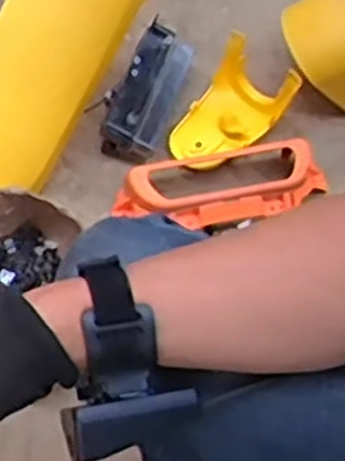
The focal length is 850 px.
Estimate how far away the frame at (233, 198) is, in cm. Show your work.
Endpoints: (111, 207), (322, 171)
Physical size ≈ 26.2 cm
Size in the image = √((322 − 111)² + (207 − 171)²) = 214 px
Depth = focal length × physical size / size in the image = 850 × 26.2 / 214 = 104.1 cm
